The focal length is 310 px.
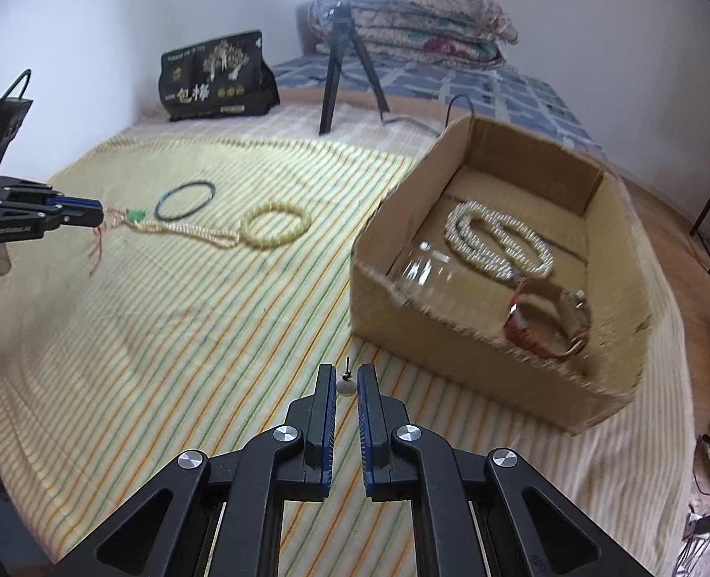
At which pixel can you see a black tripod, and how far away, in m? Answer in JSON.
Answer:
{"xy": [333, 70], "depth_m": 0.347}

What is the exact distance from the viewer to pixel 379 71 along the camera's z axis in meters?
0.707

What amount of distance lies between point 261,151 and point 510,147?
0.943ft

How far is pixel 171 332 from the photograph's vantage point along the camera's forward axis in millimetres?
186

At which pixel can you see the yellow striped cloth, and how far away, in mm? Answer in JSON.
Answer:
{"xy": [191, 321], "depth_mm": 192}

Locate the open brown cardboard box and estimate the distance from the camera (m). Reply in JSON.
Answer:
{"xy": [484, 281], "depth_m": 0.207}

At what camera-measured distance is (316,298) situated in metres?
0.205

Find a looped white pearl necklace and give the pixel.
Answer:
(499, 243)

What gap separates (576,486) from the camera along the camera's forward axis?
121mm

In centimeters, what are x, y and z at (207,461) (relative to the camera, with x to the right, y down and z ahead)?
(-3.8, 4.4, 6.4)

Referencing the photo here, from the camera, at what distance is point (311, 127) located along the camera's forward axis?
0.397 m

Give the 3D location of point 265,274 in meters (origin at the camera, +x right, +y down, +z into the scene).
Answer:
(-0.064, -0.011, 0.218)

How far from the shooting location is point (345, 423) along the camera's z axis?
6.12 inches

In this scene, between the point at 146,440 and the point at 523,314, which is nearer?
the point at 146,440

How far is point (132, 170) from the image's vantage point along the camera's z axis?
1.115ft

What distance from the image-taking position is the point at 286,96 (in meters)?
0.502

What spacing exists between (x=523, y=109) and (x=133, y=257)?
0.833m

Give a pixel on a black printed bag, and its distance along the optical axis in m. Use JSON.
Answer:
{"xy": [217, 79], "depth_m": 0.404}

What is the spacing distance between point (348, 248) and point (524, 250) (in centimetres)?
14.6

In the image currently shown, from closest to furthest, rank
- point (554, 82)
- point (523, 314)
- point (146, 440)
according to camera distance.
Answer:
1. point (146, 440)
2. point (523, 314)
3. point (554, 82)

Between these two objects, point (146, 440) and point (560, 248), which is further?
point (560, 248)

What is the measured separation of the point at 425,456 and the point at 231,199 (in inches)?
11.17
